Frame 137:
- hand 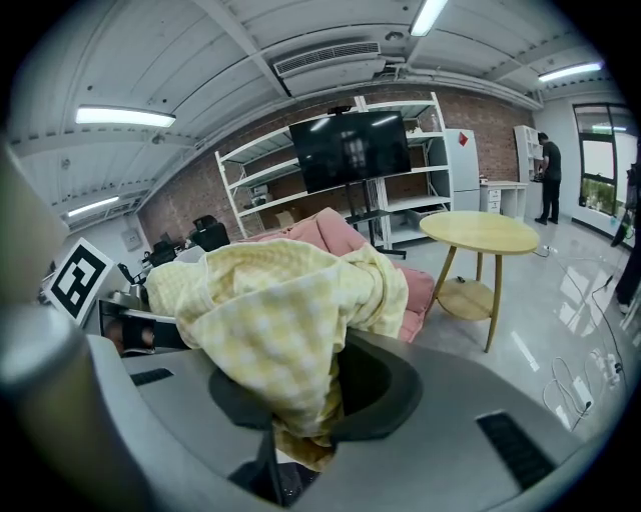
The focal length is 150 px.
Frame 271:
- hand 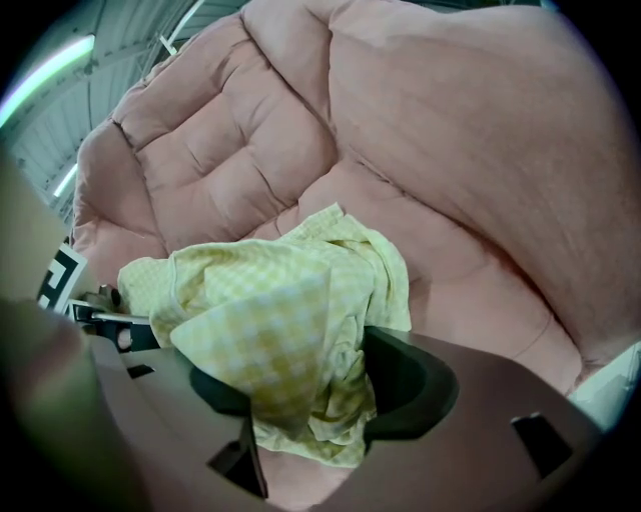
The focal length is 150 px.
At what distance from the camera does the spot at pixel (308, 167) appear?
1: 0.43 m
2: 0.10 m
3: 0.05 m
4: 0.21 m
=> 4: 0.21 m
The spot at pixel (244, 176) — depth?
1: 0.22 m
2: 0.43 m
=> 1: 0.22 m
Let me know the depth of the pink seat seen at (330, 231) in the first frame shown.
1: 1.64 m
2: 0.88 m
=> 2: 0.88 m
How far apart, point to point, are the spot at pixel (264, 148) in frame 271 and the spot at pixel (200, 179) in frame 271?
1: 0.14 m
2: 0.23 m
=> 1: 0.14 m
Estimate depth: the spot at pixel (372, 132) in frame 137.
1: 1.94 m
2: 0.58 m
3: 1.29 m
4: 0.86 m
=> 3: 1.29 m
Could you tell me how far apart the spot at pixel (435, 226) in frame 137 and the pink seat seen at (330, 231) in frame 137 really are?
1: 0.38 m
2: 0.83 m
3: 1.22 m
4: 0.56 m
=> 4: 0.56 m
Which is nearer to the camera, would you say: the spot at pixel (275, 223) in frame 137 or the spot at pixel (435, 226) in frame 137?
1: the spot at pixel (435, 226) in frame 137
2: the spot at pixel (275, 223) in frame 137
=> 1: the spot at pixel (435, 226) in frame 137
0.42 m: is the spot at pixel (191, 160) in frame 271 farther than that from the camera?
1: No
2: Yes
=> 1: No
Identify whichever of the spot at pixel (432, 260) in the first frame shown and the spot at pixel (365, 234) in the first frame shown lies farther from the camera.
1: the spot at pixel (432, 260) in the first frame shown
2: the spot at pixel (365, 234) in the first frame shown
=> 2: the spot at pixel (365, 234) in the first frame shown
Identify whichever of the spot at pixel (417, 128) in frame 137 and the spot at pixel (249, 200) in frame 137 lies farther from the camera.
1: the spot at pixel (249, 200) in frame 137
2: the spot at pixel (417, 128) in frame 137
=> 1: the spot at pixel (249, 200) in frame 137
